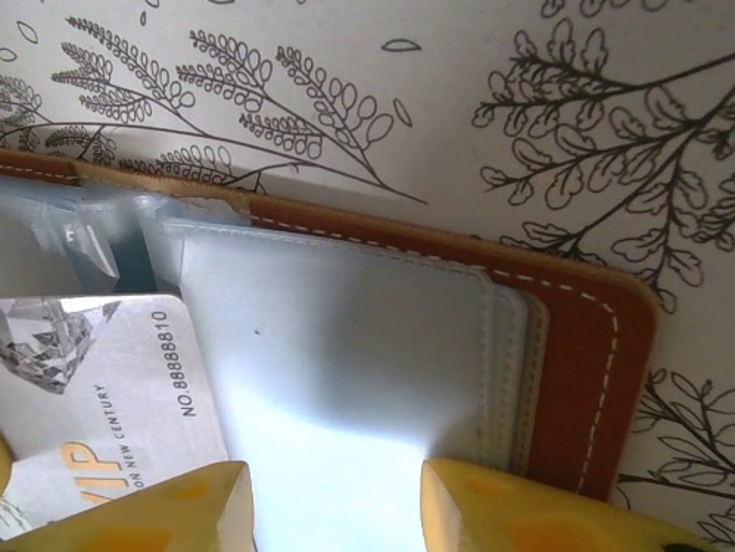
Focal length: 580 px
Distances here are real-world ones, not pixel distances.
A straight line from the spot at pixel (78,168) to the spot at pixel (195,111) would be 3.3 centimetres long.
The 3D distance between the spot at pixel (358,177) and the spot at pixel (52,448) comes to 9.0 centimetres.
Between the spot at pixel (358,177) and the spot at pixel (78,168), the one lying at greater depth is the spot at pixel (78,168).
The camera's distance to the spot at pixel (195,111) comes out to 9.0 centimetres.
